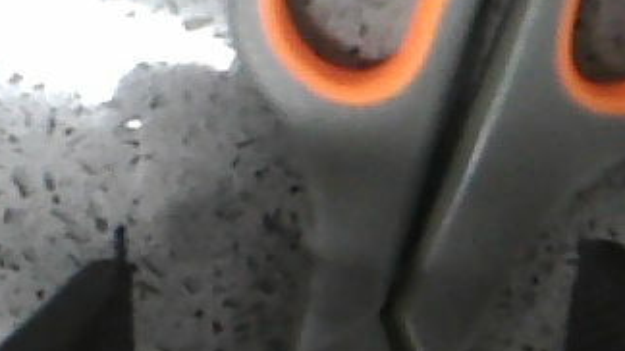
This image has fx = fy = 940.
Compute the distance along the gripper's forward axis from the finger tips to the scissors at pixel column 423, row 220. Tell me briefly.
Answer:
About 12 mm along the axis.
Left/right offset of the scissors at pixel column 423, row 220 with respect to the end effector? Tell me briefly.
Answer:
It's 8 mm to the right.
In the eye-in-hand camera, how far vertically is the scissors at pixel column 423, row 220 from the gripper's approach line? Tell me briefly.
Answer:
Go 7 mm up.
